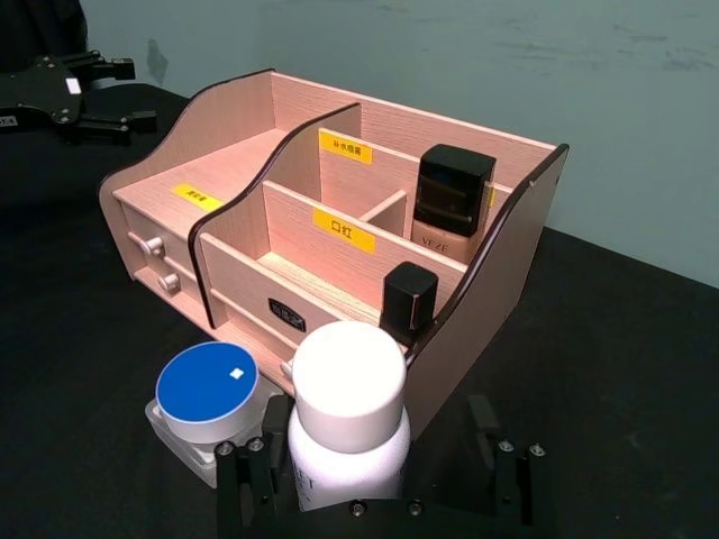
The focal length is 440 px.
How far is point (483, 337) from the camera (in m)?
0.306
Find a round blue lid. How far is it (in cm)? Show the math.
Location: (208, 381)
Edge pixels: (157, 381), (256, 381)
Apparent size = 256 - 157 = 99 px
Actual size ~ 5.3 cm
Distance = focal length * actual size / apparent size = 440 * 5.3 / 99 = 23.6 cm
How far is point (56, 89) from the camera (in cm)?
35.9
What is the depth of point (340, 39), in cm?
52.0
